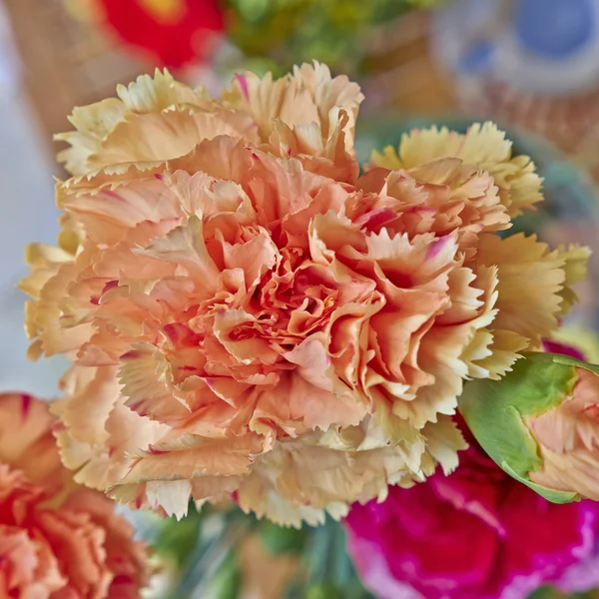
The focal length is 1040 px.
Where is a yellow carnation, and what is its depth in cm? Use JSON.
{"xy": [278, 296], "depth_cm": 13.6}
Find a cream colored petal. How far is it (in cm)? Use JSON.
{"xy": [525, 284], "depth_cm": 13.9}
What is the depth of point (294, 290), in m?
0.136
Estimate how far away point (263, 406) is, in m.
0.133
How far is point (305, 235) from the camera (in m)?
0.136
